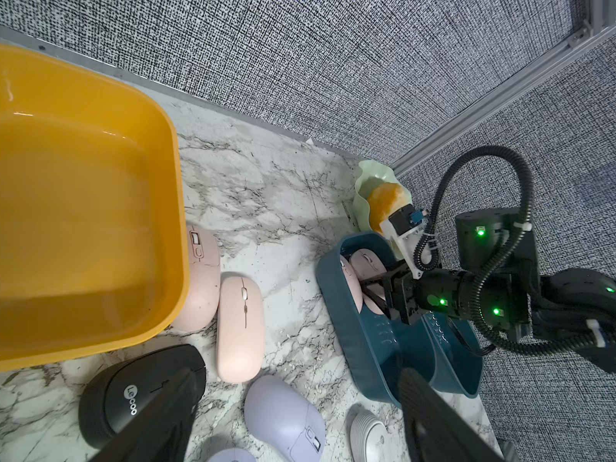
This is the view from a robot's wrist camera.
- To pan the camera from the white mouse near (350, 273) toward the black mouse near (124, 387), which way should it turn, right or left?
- Left
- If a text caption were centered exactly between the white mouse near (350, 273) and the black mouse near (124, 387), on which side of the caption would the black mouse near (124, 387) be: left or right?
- Left
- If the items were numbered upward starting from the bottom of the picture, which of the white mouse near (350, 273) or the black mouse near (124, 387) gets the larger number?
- The white mouse
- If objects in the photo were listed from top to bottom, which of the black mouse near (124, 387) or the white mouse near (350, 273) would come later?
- The black mouse
